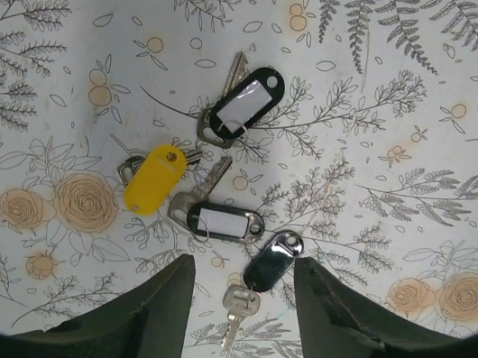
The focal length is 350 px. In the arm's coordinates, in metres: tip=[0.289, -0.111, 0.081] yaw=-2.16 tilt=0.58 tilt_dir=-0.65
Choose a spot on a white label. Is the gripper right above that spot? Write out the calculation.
White label: pixel (253, 97)
Going straight down, the gripper lands at: (239, 216)
Gap right in the image ~ 0.008 m
Gap up in the image ~ 0.069 m
Image right, in the arm's axes = (cos(yaw), sin(yaw)) = (cos(-2.16), sin(-2.16)) = (-0.556, -0.831)
Image up, in the arm's axes = (-sin(yaw), cos(yaw)) = (0.831, -0.556)
Move = gap right * image right + gap up * image up = 0.008 * (-0.556, -0.831) + 0.069 * (0.831, -0.556) = (0.053, -0.045) m
Target = tip + move = (0.289, -0.111) + (0.053, -0.045) = (0.342, -0.156) m
Length of the move = sqrt(0.053**2 + (-0.045)**2) = 0.070 m
Lined up (within 0.02 m)? 0.070 >= 0.02, so no
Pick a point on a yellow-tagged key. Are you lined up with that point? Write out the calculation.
Yellow-tagged key: pixel (161, 169)
Going straight down, the gripper lands at: (239, 216)
Gap right in the image ~ -0.046 m
Gap up in the image ~ 0.029 m
Image right, in the arm's axes = (cos(yaw), sin(yaw)) = (cos(-2.16), sin(-2.16)) = (-0.556, -0.831)
Image up, in the arm's axes = (-sin(yaw), cos(yaw)) = (0.831, -0.556)
Move = gap right * image right + gap up * image up = -0.046 * (-0.556, -0.831) + 0.029 * (0.831, -0.556) = (0.050, 0.022) m
Target = tip + move = (0.289, -0.111) + (0.050, 0.022) = (0.339, -0.089) m
Length of the move = sqrt(0.050**2 + 0.022**2) = 0.055 m
Lined up (within 0.02 m)? 0.055 >= 0.02, so no
